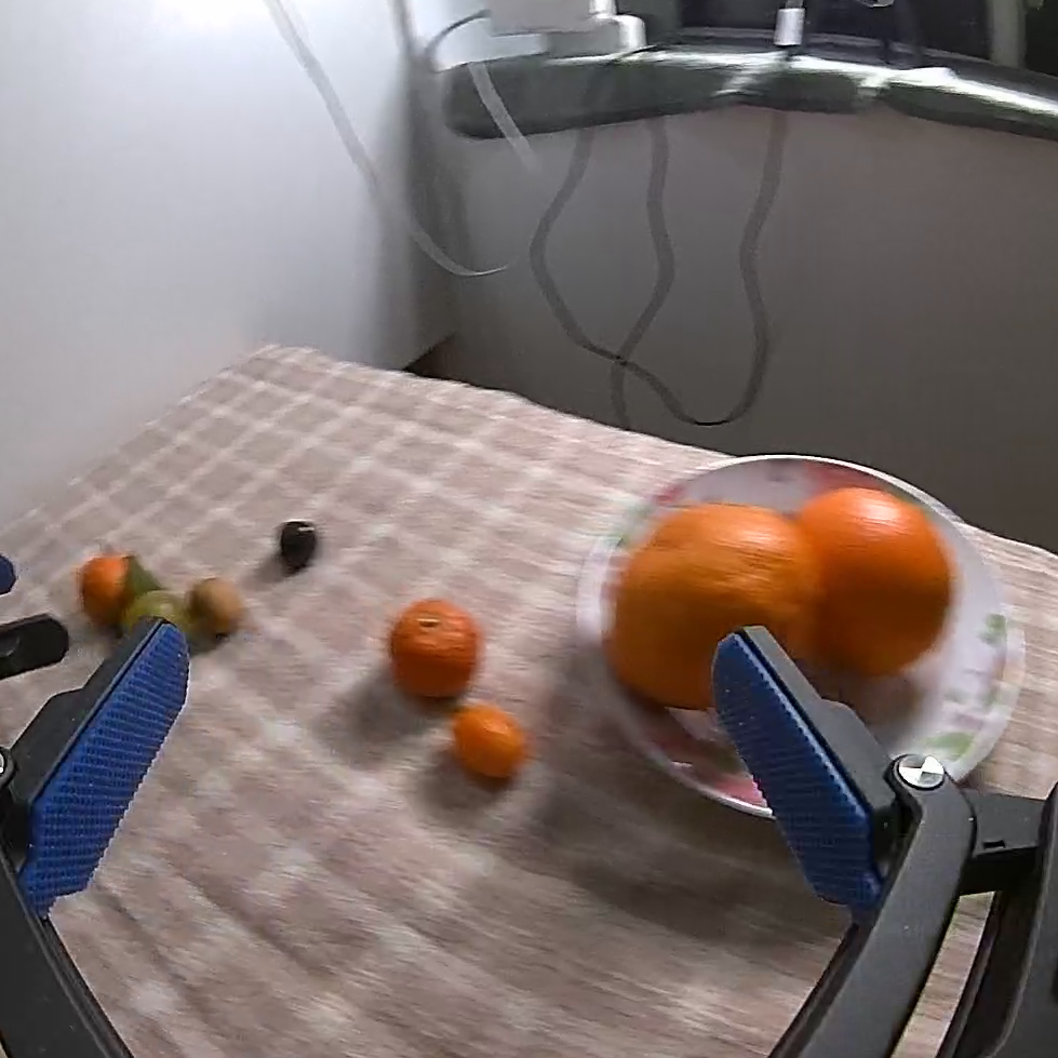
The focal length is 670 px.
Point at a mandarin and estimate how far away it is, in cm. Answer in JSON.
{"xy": [434, 661], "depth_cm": 23.8}
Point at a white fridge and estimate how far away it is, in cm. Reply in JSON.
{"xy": [63, 190], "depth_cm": 40.5}
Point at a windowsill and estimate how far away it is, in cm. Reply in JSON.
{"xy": [765, 74], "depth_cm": 43.2}
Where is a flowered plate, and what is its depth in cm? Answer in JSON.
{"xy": [981, 699], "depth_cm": 16.4}
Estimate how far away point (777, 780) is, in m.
0.080
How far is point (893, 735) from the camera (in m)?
0.181
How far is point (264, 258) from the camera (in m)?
0.572
